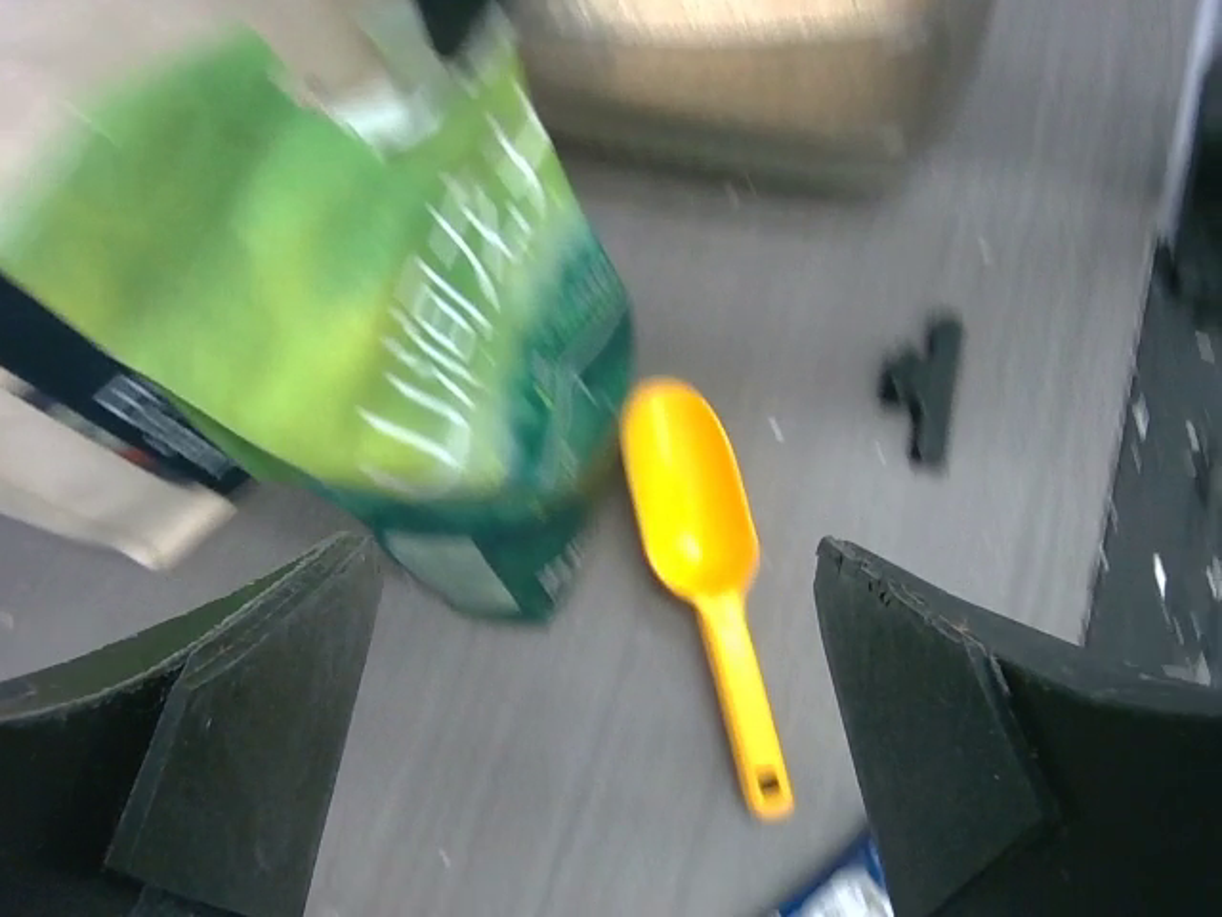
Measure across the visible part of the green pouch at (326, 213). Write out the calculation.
Physical span ≈ 23.2 cm
Edges: (130, 83), (619, 406)
Apparent span = √((619 - 130)² + (406 - 83)²) = 586 px
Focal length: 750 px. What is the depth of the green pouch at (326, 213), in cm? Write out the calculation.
Distance from the camera = focal length · physical span / apparent span = 750 · 23.2 / 586 = 29.7 cm
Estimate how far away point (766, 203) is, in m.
0.514
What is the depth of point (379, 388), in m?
0.267
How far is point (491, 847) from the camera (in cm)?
39.8
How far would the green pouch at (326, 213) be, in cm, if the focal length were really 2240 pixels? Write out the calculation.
Distance from the camera = focal length · physical span / apparent span = 2240 · 23.2 / 586 = 88.7 cm
